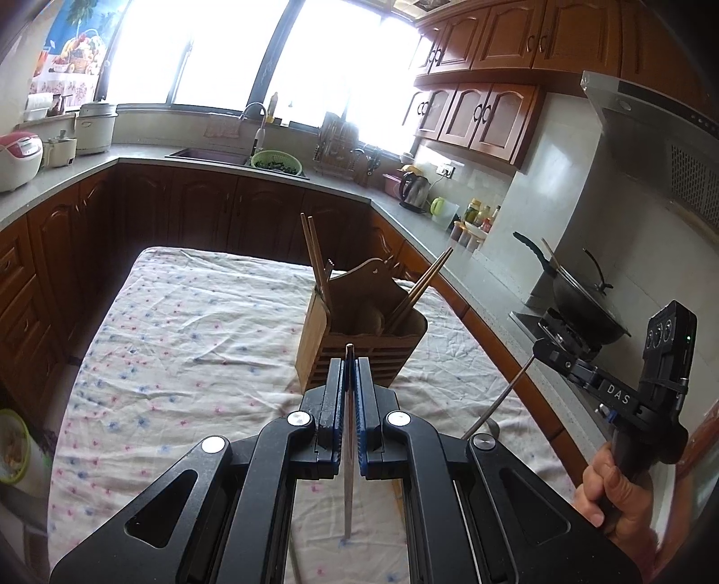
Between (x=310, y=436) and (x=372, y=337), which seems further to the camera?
(x=372, y=337)

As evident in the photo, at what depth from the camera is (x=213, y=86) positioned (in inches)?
54.04

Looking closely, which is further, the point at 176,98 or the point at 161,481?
the point at 176,98

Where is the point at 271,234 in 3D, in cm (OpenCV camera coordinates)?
(-39.0, -31.6, 139.8)

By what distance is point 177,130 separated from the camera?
1.334 m

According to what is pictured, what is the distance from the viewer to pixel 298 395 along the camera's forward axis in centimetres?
35.1

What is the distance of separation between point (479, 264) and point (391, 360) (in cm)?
88.3

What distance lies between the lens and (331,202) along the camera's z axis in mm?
1386

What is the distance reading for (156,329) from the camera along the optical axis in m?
0.343

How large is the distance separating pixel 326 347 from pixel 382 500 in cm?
19.7

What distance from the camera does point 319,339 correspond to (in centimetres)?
30.7

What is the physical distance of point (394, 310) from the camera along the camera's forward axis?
0.388m

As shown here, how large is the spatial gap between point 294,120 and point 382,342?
1898 millimetres

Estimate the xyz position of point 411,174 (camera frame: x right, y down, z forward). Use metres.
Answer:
(0.381, -0.700, 1.472)

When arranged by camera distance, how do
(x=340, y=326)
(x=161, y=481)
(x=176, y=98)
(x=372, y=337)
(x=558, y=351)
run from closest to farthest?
(x=161, y=481) → (x=558, y=351) → (x=372, y=337) → (x=340, y=326) → (x=176, y=98)

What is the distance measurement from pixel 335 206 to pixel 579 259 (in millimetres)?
1166

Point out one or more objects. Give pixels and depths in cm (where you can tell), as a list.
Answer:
- floral tablecloth (193, 342): 35.5 cm
- thin metal utensil handle (348, 472)
- wooden utensil holder (360, 351)

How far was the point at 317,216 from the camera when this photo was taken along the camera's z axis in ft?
4.620
